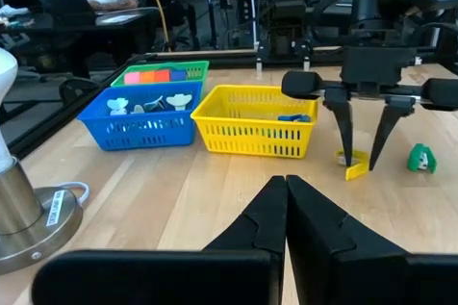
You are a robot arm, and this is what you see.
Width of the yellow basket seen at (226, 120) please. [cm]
Approx. 15 cm
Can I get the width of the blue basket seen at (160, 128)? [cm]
Approx. 14 cm
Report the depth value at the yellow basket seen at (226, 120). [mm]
Approx. 367 mm
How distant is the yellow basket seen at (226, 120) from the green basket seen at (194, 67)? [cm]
Approx. 26 cm
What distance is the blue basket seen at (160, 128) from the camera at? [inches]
Approx. 16 in
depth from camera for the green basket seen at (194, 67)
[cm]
Approx. 59 cm
